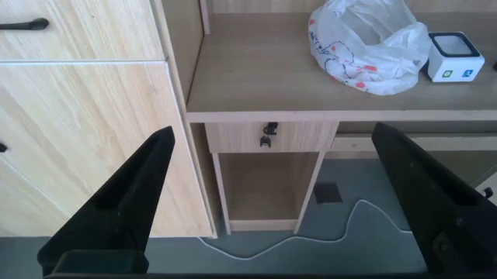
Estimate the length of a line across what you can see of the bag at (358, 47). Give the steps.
Actual span: about 24.3 cm
Opposite edges: (311, 47), (430, 47)
Apparent span = 430 - 311 = 119 px
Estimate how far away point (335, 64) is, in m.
0.53
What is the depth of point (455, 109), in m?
0.51
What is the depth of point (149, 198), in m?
0.10
